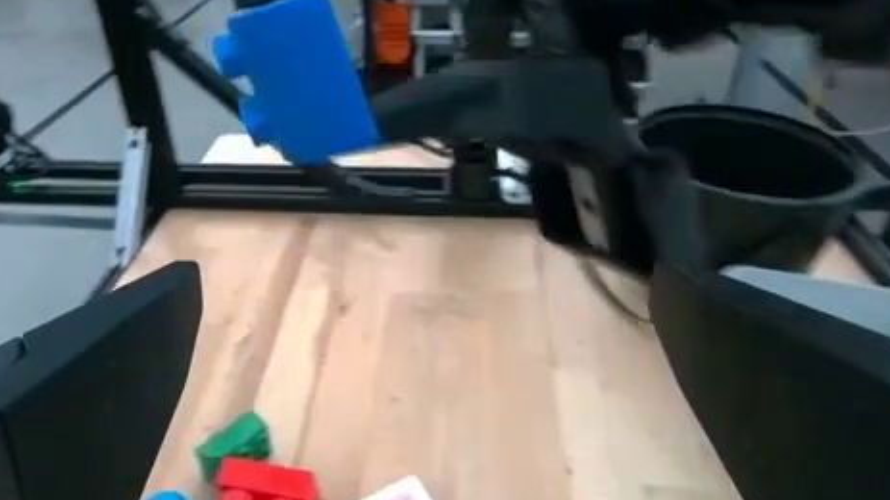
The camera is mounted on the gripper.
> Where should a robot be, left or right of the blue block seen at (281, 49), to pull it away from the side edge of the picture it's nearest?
right
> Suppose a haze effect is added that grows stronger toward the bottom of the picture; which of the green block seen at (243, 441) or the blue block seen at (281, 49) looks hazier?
the green block
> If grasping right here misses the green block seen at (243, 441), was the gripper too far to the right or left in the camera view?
right
